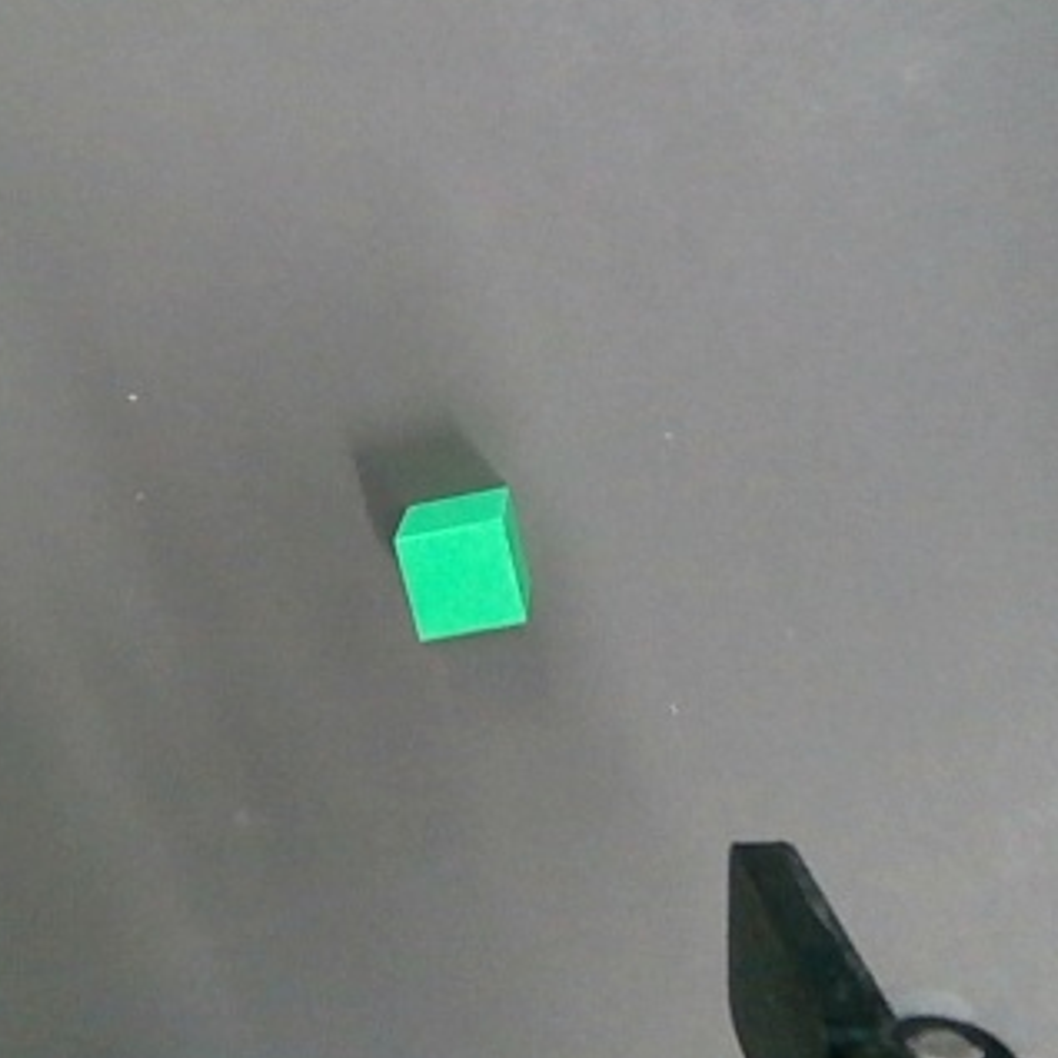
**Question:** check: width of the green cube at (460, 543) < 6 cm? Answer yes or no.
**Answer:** Yes.

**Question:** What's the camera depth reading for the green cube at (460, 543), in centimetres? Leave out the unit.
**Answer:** 40.5

